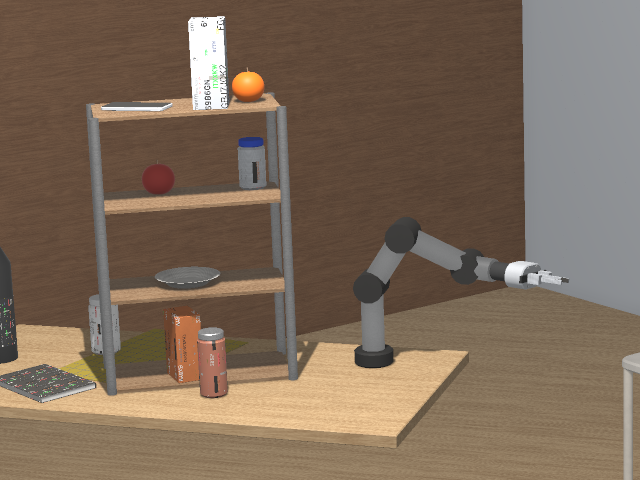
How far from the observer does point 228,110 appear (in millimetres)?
3932

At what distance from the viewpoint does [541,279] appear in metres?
4.034

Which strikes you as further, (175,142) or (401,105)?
(401,105)

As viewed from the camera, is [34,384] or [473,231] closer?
[34,384]

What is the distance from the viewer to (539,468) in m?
5.817

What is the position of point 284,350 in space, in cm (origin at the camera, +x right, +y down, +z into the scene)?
(-8.3, 25.8, 427.3)

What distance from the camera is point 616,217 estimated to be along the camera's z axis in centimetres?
748.8

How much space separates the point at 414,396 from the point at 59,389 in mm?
786

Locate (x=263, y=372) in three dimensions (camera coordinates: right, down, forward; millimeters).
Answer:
(-127, 299, 4120)

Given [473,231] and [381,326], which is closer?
[381,326]

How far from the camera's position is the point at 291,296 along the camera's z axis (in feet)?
13.242

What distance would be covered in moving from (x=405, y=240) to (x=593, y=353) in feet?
10.119

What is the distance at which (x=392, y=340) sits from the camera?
23.827 feet

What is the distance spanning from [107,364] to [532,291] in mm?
4130

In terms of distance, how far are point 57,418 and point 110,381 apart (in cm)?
14.6

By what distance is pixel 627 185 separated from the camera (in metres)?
7.403

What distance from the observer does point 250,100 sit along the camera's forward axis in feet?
13.153
